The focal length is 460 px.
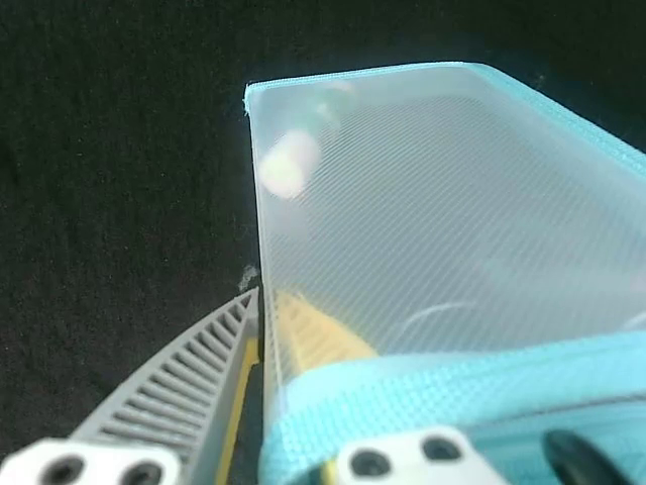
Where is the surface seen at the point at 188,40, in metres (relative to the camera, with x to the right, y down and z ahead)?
(-0.066, -0.104, 0.244)

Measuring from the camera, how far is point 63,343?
265 mm

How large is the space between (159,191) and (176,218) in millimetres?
17

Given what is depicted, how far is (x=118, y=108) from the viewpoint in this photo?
0.815ft

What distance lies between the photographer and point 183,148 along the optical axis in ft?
0.825

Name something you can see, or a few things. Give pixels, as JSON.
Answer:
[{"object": "clear pouch", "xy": [434, 202]}]

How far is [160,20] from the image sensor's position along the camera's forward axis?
24.3cm

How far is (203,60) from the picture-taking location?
246mm

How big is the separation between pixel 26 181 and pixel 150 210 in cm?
6.9

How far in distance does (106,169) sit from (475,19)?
21.4 cm

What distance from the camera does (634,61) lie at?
252mm

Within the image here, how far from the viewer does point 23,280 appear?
26.0cm

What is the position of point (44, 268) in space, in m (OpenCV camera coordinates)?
(-0.150, 0.018, 0.259)

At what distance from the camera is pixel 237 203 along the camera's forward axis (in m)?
0.256
